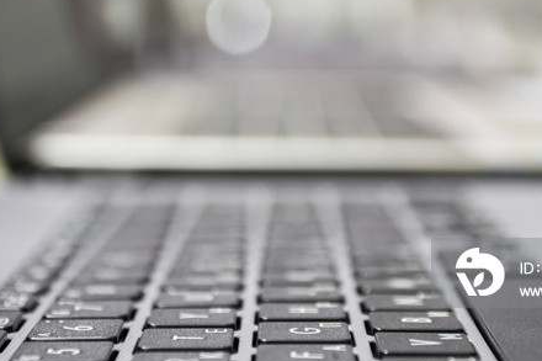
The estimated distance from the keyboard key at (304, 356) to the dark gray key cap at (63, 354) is thirty-eight millimetres.
